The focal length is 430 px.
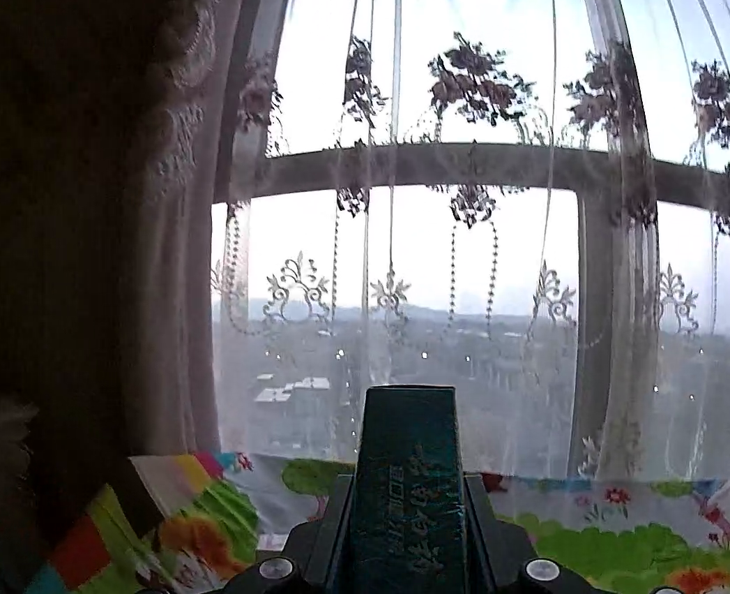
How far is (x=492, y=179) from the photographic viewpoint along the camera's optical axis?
62.0 centimetres

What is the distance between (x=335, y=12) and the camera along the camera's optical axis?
719 millimetres

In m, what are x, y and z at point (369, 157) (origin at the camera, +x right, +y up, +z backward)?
(0.003, 0.231, -0.686)

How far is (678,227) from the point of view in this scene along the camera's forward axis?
22.87 inches

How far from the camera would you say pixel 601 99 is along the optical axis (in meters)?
0.610

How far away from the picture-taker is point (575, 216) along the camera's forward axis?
2.096 ft

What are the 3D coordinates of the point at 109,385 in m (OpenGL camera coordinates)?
(-0.326, -0.096, -0.467)

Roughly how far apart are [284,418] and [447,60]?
660mm

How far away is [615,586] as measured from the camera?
34.6 centimetres

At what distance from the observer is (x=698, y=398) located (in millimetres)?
553

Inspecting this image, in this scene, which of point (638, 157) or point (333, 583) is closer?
point (333, 583)

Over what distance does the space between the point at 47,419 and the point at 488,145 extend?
2.455ft

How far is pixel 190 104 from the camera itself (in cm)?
54.1

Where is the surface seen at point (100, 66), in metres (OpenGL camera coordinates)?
(-0.397, 0.364, -0.489)

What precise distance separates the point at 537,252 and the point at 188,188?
0.522 m

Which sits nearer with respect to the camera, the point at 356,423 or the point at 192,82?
the point at 192,82

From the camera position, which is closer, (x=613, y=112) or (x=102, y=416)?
(x=102, y=416)

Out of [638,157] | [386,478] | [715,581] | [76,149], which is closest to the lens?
[386,478]

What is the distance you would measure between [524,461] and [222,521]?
0.477 m

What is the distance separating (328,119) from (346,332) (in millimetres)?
372

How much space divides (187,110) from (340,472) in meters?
0.595

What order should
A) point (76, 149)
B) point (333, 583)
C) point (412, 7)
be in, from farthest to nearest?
point (412, 7), point (76, 149), point (333, 583)

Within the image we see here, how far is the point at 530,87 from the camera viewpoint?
0.612m
